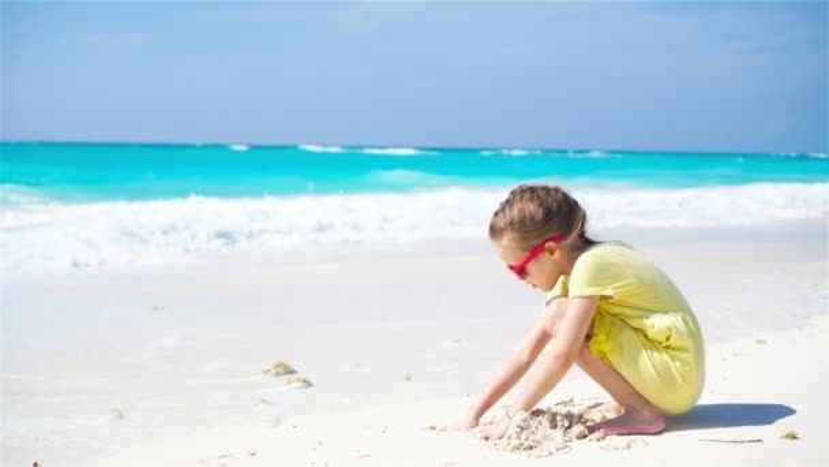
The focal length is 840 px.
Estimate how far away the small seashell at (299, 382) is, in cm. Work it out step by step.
Opposite edges: (286, 379), (313, 386)
Physical size ~ 14.5 cm
Size in pixels = sqrt((313 - 286)**2 + (386 - 379)**2) = 28 px
Distance = focal length * physical size / size in pixels = 840 * 14.5 / 28 = 435.0 cm
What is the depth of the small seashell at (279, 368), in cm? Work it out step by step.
Opposite edges: (262, 373), (296, 369)
Physical size ~ 18.4 cm
Size in pixels = sqrt((296 - 262)**2 + (373 - 369)**2) = 34 px
Distance = focal length * physical size / size in pixels = 840 * 18.4 / 34 = 454.6 cm
